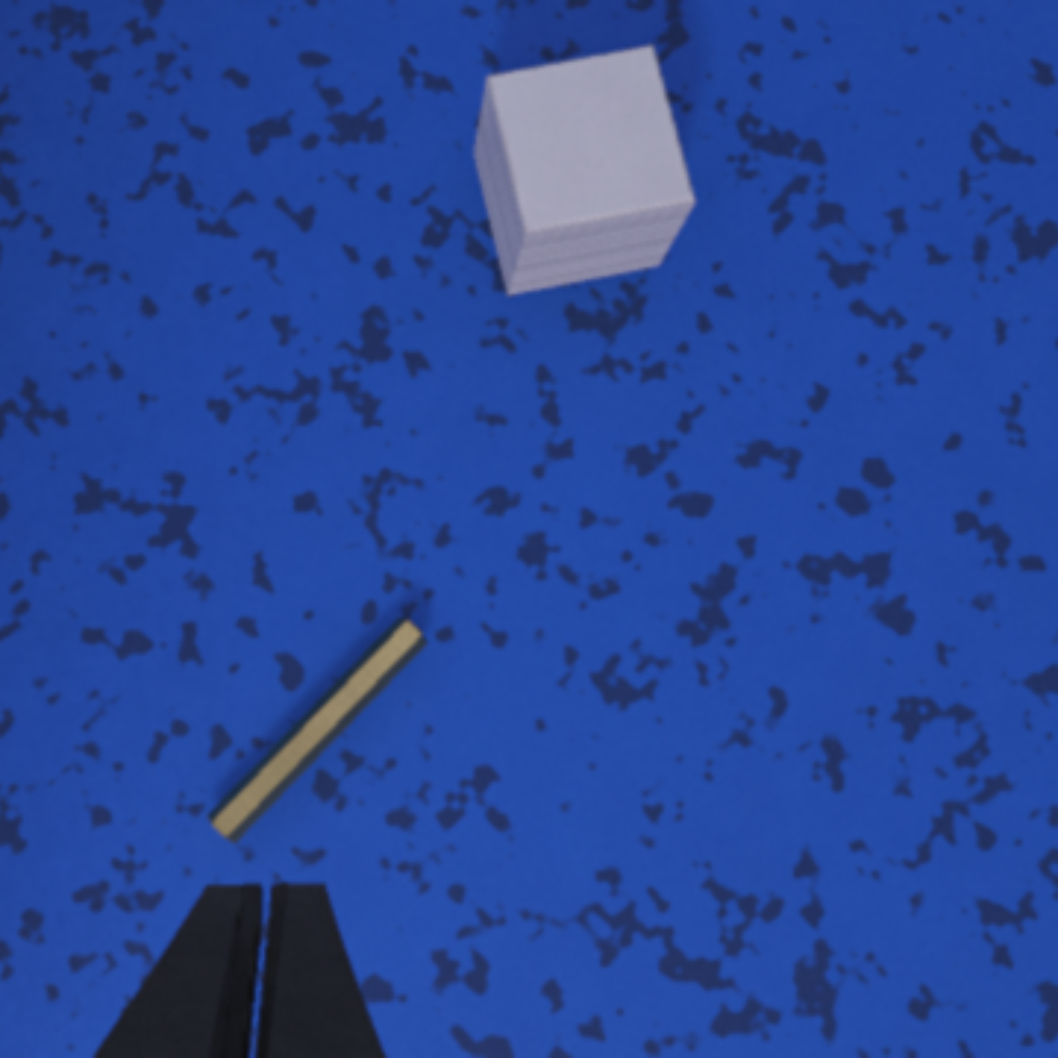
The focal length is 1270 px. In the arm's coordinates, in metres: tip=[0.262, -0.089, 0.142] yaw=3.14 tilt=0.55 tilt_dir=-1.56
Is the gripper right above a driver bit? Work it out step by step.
Driver bit: at (315, 730)
Going straight down, the gripper lands at: (322, 826)
Offset right in the image: about -0.001 m
Offset up in the image: about 0.022 m
Image right, in the arm's axes = (cos(yaw), sin(yaw)) = (cos(3.14), sin(3.14)) = (-1.000, 0.002)
Image up, in the arm's axes = (-sin(yaw), cos(yaw)) = (-0.002, -1.000)
Move = offset right * image right + offset up * image up = -0.001 * (-1.000, 0.002) + 0.022 * (-0.002, -1.000) = (0.001, -0.022) m
Goal = tip + move = (0.262, -0.089) + (0.001, -0.022) = (0.263, -0.111) m
Length of the move = sqrt(0.001^2 + (-0.022)^2) = 0.022 m
Lined up (within 0.02 m)? 0.022 >= 0.02, so no
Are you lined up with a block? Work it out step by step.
Block: at (580, 168)
Going straight down, the gripper lands at: (322, 826)
Offset right in the image: about 0.059 m
Offset up in the image: about 0.144 m
Image right, in the arm's axes = (cos(yaw), sin(yaw)) = (cos(3.14), sin(3.14)) = (-1.000, 0.002)
Image up, in the arm's axes = (-sin(yaw), cos(yaw)) = (-0.002, -1.000)
Move = offset right * image right + offset up * image up = 0.059 * (-1.000, 0.002) + 0.144 * (-0.002, -1.000) = (-0.059, -0.144) m
Goal = tip + move = (0.262, -0.089) + (-0.059, -0.144) = (0.203, -0.233) m
Length of the move = sqrt((-0.059)^2 + (-0.144)^2) = 0.156 m
Lined up (within 0.02 m)? 0.156 >= 0.02, so no
